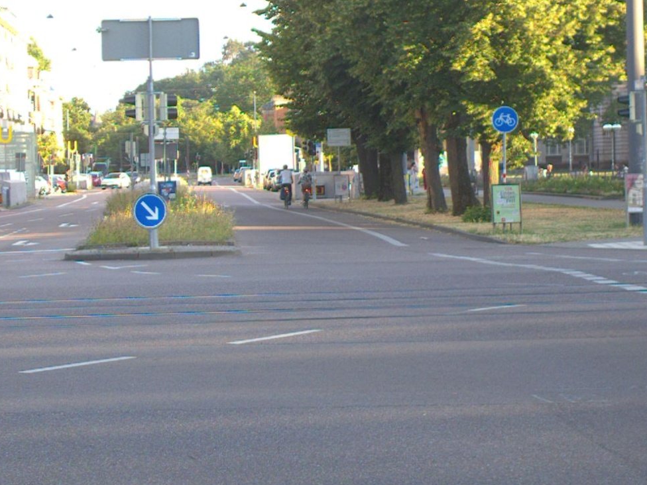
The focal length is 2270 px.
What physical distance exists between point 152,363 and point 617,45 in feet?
147

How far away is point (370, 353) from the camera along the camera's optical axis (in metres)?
19.0

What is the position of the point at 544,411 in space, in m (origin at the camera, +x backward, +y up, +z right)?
(-14.94, -1.09, 1.44)

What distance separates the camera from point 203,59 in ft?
151

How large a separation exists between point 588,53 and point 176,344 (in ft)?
136

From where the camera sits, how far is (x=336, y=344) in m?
19.8

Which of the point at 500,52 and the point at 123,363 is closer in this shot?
the point at 123,363

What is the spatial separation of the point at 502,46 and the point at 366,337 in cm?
3791

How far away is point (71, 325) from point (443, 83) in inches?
1568

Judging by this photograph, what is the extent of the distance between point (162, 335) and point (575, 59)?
4066cm

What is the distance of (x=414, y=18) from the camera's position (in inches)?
2485

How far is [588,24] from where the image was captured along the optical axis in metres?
59.6

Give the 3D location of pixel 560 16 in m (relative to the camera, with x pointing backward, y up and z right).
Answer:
(-56.81, 5.58, 5.88)

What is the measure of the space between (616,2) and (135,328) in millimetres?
40830

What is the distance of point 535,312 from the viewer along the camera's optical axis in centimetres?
2303

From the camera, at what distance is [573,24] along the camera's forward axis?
60580 mm

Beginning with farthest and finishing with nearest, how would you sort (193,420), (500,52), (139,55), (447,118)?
(447,118)
(500,52)
(139,55)
(193,420)

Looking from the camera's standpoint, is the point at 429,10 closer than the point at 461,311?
No

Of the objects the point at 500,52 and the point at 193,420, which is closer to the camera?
the point at 193,420

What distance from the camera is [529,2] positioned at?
56.5m

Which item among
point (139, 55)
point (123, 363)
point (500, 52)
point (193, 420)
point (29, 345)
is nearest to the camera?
point (193, 420)

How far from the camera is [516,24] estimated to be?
5672 cm

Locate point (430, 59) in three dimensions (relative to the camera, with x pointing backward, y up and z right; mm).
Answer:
(-59379, 4737, 2787)
